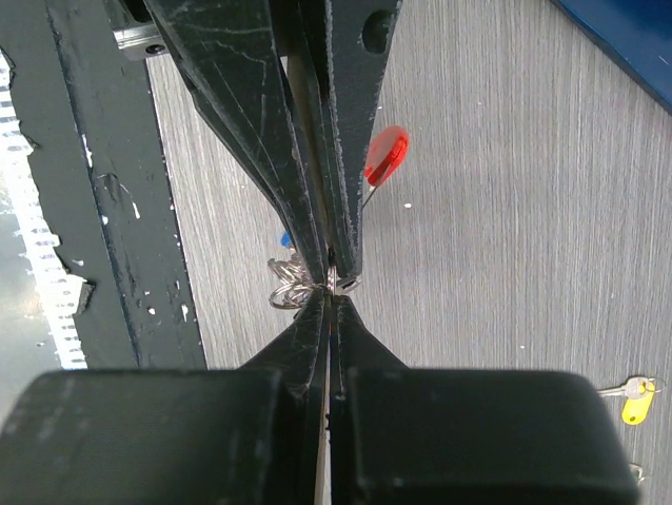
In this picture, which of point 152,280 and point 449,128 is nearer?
point 449,128

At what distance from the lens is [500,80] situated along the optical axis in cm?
31.4

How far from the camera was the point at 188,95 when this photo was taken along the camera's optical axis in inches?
12.24

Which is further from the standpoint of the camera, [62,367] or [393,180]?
[62,367]

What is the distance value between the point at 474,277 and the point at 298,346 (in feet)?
0.961

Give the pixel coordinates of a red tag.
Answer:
[386,155]

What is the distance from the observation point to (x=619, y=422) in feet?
1.313

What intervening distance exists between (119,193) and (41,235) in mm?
75

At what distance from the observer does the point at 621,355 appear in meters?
0.380

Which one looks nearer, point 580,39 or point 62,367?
point 580,39

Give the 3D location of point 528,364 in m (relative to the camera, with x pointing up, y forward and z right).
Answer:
(-0.104, 0.380, 0.179)

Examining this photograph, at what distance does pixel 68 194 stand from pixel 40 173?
0.026 meters

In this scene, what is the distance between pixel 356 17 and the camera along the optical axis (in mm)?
81

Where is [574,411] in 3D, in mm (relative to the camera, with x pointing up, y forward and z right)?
(-13, 32, 19)

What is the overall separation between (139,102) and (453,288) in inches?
11.57

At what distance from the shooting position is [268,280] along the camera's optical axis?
0.352m

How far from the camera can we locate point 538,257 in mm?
353

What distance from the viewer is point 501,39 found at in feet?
1.002
